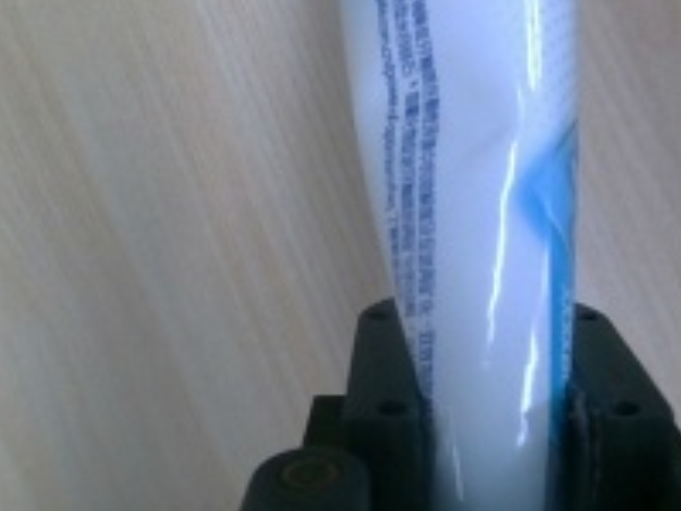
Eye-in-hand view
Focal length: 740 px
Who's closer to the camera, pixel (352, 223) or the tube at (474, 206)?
the tube at (474, 206)

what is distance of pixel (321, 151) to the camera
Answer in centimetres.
16.2 cm

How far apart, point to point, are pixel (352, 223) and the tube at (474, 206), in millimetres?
81 mm

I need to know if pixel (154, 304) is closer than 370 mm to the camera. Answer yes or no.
yes

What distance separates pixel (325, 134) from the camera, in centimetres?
16.2 cm

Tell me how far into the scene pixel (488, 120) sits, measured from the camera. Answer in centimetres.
8.2 cm

